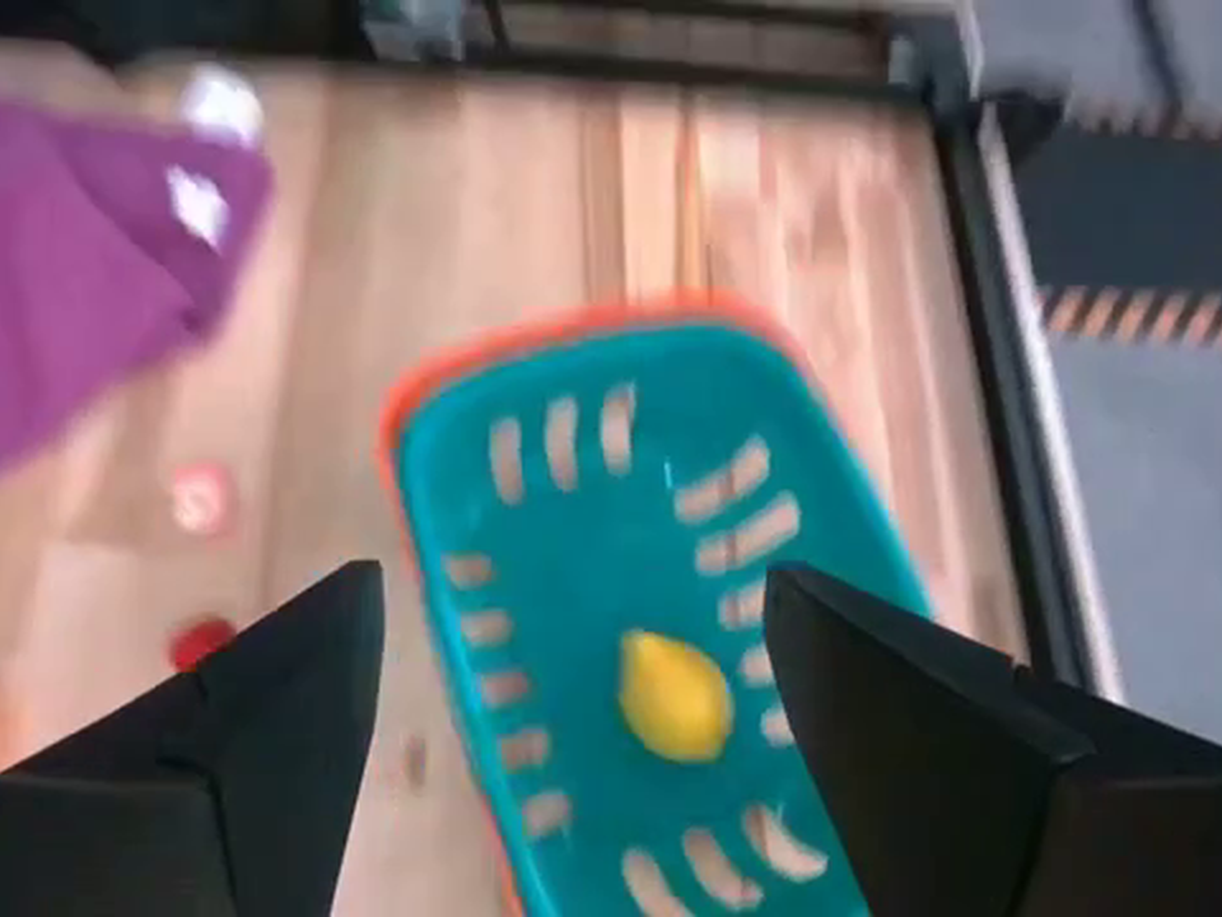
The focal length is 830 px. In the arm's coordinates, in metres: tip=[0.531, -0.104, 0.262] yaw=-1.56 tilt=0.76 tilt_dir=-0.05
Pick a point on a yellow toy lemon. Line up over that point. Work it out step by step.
Yellow toy lemon: at (670, 683)
Spot straight below the gripper: (505, 741)
Error right in the picture ≈ 0.071 m
Error up in the picture ≈ 0.023 m
Picture right, in the arm's axes = (cos(yaw), sin(yaw)) = (cos(-1.56), sin(-1.56)) = (0.011, -1.000)
Picture up, in the arm's axes = (-sin(yaw), cos(yaw)) = (1.000, 0.011)
Move = error right × picture right + error up × picture up = 0.071 × (0.011, -1.000) + 0.023 × (1.000, 0.011) = (0.024, -0.071) m
Goal = tip + move = (0.531, -0.104) + (0.024, -0.071) = (0.555, -0.175) m
Length of the move = √(0.024² + (-0.071)²) = 0.075 m
Lined up already (within 0.02 m)? 0.075 ≥ 0.02, so no
